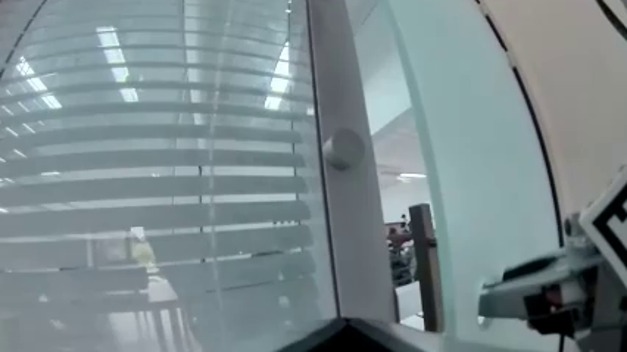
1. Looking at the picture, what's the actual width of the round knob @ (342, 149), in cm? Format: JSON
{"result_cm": 2.9}
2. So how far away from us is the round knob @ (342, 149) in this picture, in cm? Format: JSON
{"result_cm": 15.2}
